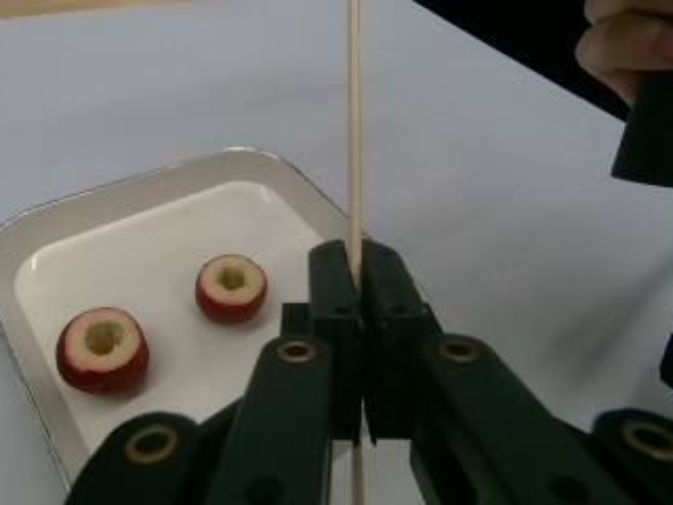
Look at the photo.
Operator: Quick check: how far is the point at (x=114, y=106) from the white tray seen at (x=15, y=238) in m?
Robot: around 0.13m
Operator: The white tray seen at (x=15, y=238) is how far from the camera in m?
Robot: around 0.18m
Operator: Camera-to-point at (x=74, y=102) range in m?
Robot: around 0.27m
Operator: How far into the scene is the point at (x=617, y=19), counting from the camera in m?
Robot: around 0.14m
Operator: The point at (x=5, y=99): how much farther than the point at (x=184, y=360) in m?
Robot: around 0.08m
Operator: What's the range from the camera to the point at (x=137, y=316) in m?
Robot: around 0.18m
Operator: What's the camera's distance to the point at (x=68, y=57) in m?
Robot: around 0.30m
